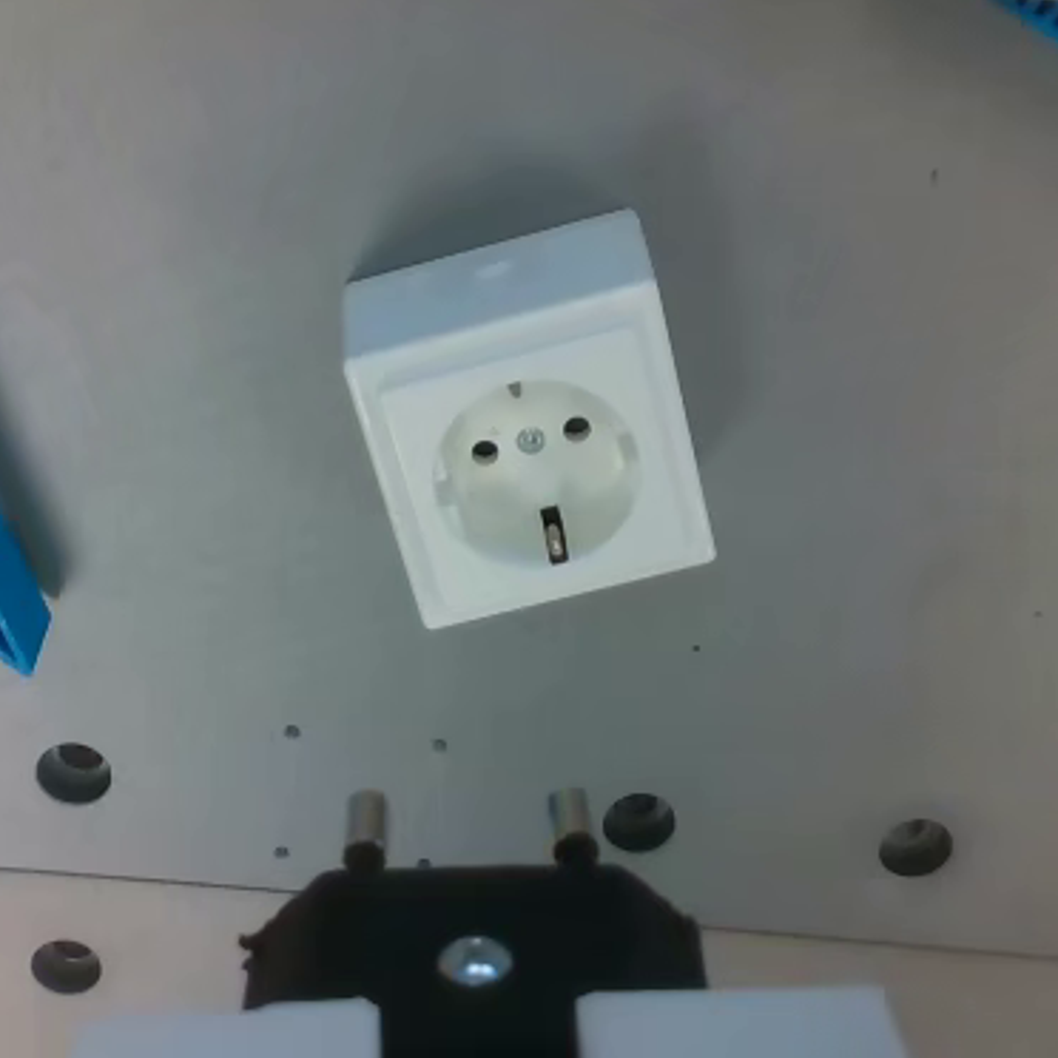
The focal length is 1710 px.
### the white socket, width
The width across the white socket works out to 59mm.

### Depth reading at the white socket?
The distance between the lens and the white socket is 324mm.

